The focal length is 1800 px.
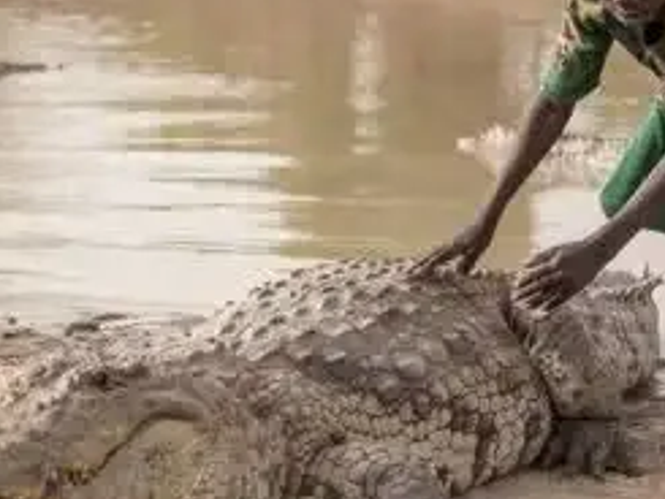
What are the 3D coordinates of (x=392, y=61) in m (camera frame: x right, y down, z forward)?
(0.43, -1.37, 13.02)

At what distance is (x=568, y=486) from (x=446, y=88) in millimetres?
7536

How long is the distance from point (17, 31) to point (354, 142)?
5.92m

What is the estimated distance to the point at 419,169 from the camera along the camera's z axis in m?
8.39

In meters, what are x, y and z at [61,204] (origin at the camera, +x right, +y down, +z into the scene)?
(-1.11, -0.18, 7.43)

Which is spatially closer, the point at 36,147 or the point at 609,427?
the point at 609,427

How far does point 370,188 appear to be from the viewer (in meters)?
7.87

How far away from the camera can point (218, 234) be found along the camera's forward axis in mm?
6884

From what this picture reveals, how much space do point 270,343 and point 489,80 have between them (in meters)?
8.44

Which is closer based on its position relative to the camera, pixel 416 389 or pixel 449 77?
pixel 416 389

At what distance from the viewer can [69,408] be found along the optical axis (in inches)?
128

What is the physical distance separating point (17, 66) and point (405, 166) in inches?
156

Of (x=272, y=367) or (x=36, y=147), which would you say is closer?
(x=272, y=367)

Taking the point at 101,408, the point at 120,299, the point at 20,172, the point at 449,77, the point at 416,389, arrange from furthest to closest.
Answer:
1. the point at 449,77
2. the point at 20,172
3. the point at 120,299
4. the point at 416,389
5. the point at 101,408

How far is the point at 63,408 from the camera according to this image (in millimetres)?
3256

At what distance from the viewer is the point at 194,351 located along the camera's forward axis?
3835mm

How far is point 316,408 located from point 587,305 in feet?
3.62

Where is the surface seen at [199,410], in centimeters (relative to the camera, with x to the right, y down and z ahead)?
(-25, 31, 344)

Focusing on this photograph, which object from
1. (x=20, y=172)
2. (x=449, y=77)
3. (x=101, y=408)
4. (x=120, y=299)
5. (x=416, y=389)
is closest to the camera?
(x=101, y=408)

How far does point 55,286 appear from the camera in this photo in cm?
617

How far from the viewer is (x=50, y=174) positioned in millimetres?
8092

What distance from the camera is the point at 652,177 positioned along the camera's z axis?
4029 mm

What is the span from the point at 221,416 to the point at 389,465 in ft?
1.42
